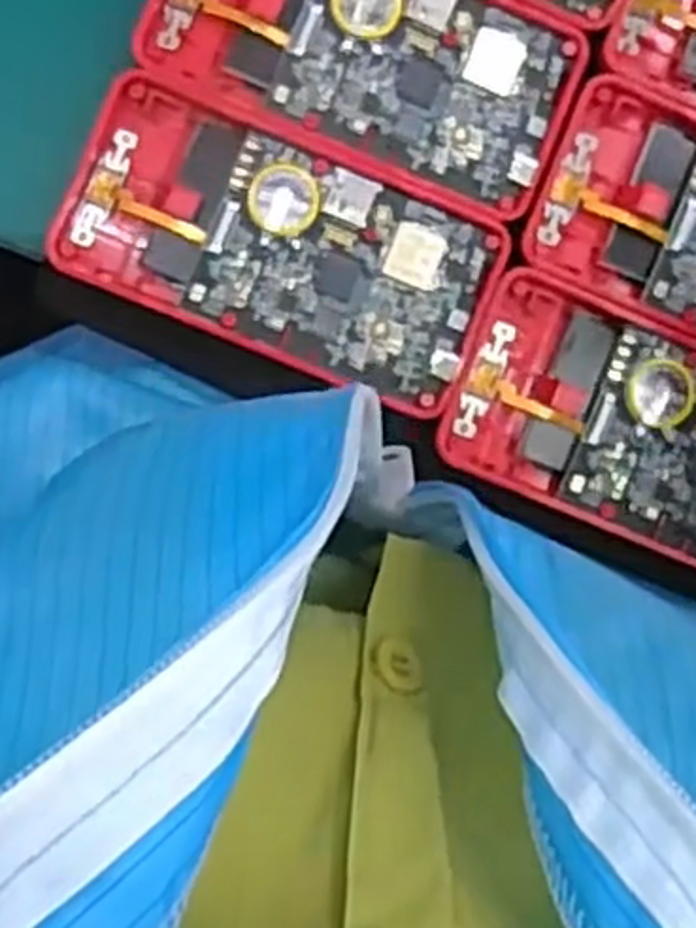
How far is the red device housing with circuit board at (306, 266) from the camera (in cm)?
34.4
